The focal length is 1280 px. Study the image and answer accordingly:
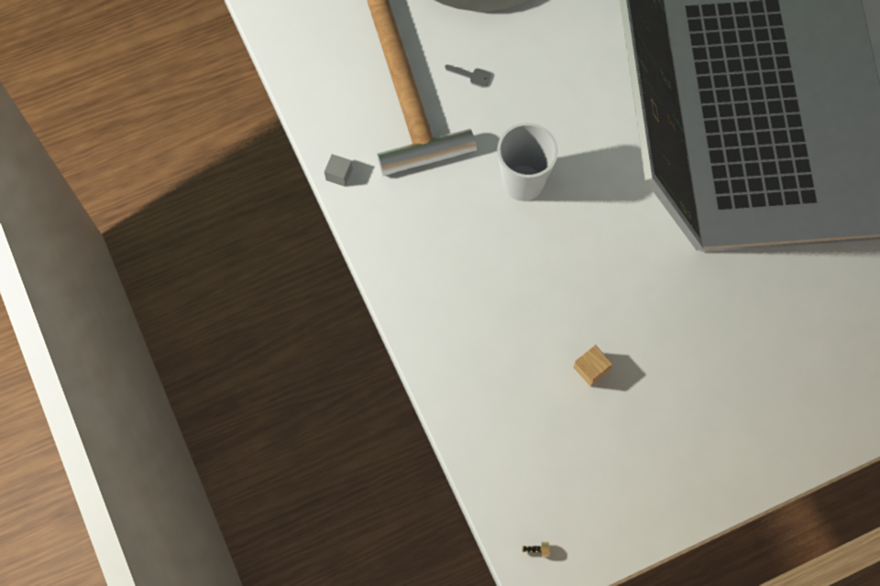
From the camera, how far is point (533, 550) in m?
1.303

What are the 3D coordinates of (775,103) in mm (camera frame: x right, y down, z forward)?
(384, -218, 1472)

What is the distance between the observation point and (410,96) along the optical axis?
4.795ft

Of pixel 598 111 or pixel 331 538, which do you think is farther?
pixel 331 538

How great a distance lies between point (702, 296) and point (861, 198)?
0.703 ft

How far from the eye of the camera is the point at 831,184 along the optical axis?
56.63 inches

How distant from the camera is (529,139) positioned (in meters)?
1.408

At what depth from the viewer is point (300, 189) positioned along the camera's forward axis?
2.117 metres

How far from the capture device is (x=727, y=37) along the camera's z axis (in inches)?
59.10

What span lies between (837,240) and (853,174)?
83 mm

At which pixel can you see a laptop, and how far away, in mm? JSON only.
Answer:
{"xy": [758, 118], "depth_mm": 1465}

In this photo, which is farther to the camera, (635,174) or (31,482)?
(31,482)

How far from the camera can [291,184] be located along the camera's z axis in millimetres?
2120

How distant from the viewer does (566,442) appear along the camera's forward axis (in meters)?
1.352

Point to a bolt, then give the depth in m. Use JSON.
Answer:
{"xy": [538, 548], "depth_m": 1.304}

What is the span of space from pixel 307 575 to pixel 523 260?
72.5 centimetres

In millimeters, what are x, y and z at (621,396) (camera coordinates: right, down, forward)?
(194, 110, 1369)

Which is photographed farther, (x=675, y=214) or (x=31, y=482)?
(x=31, y=482)

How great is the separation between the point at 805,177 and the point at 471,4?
0.435 metres
